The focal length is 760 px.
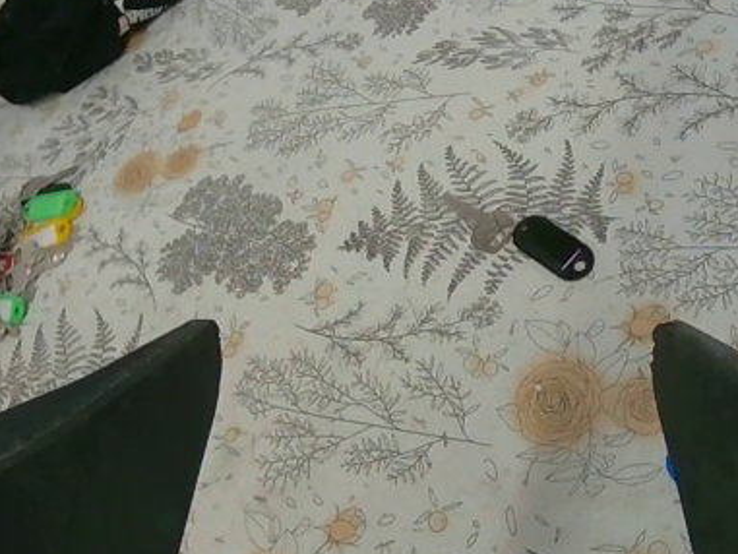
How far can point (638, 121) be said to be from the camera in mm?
396

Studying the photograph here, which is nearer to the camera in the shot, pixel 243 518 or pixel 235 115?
pixel 243 518

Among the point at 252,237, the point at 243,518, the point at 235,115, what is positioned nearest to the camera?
the point at 243,518

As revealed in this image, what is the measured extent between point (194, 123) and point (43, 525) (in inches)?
20.01

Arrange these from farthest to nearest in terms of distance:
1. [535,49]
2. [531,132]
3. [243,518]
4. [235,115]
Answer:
[235,115] → [535,49] → [531,132] → [243,518]

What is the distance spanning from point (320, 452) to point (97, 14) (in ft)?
1.446

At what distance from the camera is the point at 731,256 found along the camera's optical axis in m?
0.340

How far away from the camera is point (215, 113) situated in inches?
22.11

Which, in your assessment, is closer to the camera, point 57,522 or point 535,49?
point 57,522

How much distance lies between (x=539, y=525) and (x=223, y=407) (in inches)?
7.51

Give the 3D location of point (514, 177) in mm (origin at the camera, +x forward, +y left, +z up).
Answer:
(416, -81, 56)

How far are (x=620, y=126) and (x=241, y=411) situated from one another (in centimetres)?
25.9

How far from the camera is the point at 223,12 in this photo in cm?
62.2

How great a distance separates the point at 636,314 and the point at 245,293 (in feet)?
0.759

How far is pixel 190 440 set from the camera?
0.444 ft

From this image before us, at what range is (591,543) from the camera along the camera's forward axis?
1.027ft

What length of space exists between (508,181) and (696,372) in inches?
11.97

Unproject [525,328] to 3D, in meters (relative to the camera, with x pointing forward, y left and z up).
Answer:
(0.371, -0.078, -0.025)

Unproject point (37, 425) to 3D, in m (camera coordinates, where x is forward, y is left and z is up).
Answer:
(0.094, 0.039, -0.017)

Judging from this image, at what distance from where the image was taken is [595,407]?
338mm

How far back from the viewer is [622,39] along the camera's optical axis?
1.399 feet

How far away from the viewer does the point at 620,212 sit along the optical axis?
1.234 feet

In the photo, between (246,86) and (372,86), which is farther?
(246,86)
